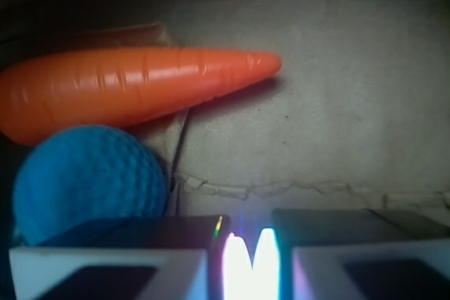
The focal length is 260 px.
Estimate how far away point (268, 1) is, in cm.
9.2
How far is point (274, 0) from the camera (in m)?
0.092
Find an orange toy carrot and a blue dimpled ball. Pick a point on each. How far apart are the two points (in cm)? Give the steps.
Orange toy carrot: pixel (134, 89), depth ~ 7.4 cm
Blue dimpled ball: pixel (83, 181), depth ~ 6.2 cm
Offset in the image plane ~ 2.6 cm
Depth offset = 7.4 - 6.2 = 1.2 cm
Distance = sqrt(offset in the image plane**2 + depth offset**2) = sqrt(2.6**2 + 1.2**2) = 2.9 cm
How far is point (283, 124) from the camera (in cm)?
9.2
